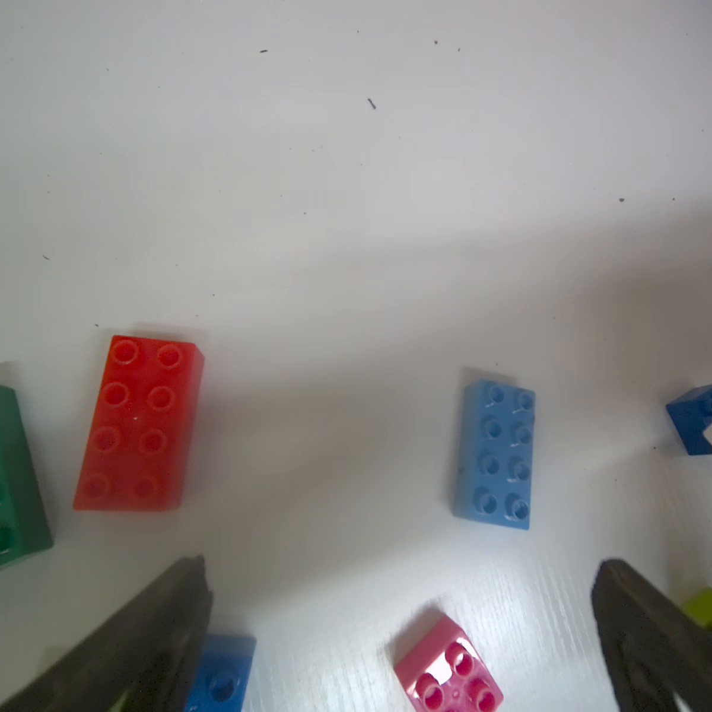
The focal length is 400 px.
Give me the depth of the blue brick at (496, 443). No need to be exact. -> The camera is 19 cm from the blue brick at (496, 443).
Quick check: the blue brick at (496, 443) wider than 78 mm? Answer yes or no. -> no
